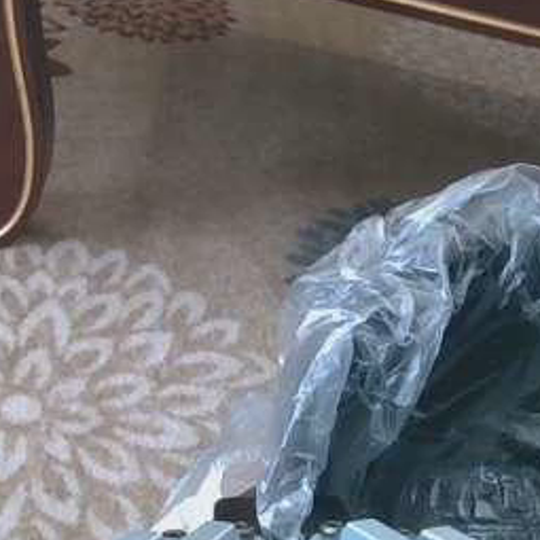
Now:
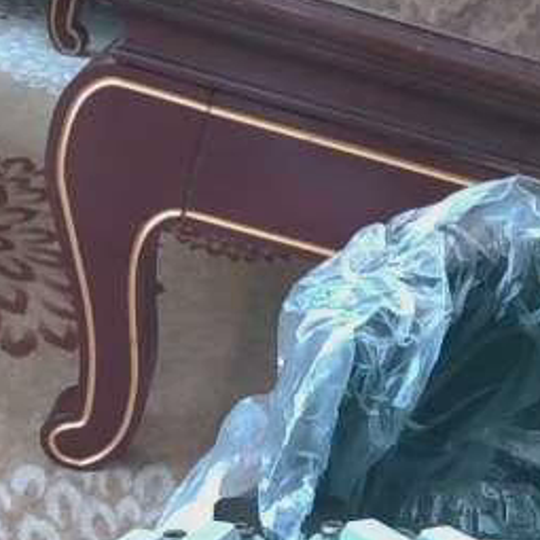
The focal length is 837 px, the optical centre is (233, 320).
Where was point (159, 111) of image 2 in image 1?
out of view
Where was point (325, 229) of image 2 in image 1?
out of view
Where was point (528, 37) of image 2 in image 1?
out of view
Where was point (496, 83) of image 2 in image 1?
out of view
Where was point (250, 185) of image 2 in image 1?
out of view
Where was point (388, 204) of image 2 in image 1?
out of view
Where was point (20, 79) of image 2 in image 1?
out of view
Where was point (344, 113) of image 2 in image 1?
out of view
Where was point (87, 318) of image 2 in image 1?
out of view
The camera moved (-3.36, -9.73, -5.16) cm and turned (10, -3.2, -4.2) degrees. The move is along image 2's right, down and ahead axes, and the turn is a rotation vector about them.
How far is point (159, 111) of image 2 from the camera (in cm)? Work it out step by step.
Same point in image 1: out of view, so can't triangulate
Depth ≈ 64.1 cm
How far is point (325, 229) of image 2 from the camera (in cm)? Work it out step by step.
Same point in image 1: out of view, so can't triangulate
Depth ≈ 67.6 cm
